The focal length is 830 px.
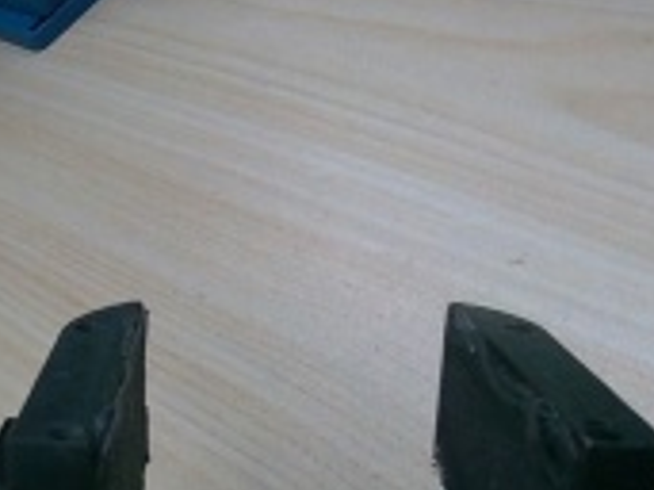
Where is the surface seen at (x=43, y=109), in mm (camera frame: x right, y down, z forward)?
(-79, -38, 226)

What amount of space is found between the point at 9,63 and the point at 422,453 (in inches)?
6.92

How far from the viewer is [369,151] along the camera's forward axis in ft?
0.624

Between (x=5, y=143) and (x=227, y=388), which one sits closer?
(x=227, y=388)

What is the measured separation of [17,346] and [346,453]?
7.8 centimetres

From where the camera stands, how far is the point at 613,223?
0.542 feet

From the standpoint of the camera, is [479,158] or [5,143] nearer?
[479,158]

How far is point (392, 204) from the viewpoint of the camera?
179 mm

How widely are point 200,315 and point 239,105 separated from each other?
6.4 cm

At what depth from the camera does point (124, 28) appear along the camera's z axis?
0.795ft

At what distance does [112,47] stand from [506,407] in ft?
0.623

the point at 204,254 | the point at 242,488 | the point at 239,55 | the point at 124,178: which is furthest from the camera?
the point at 239,55

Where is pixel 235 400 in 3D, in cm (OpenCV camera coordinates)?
(-1.8, 2.9, 15.5)

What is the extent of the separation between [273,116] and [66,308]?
0.068 m

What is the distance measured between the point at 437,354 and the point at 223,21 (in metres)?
0.125

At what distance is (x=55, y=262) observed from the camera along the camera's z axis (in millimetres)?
187

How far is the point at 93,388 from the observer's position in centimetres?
7.6

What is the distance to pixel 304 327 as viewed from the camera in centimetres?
16.3

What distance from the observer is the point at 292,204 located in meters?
0.184

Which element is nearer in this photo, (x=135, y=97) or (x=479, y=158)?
(x=479, y=158)

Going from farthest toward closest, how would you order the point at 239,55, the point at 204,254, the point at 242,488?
the point at 239,55
the point at 204,254
the point at 242,488

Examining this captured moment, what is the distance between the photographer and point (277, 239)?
17.9 cm

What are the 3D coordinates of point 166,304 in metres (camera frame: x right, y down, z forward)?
(-0.034, 0.013, 0.173)
